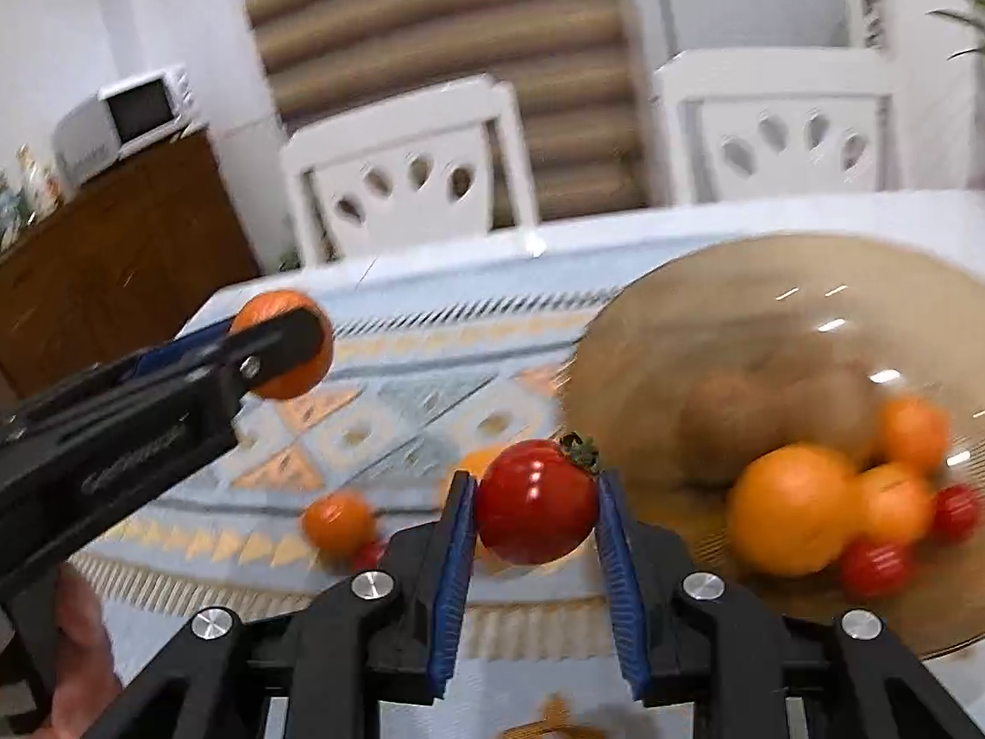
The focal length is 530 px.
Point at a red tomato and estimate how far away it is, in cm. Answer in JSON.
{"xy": [536, 502], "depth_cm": 10.7}
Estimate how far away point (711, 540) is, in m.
0.236
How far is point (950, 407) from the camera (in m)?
0.235
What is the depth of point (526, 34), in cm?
151.9
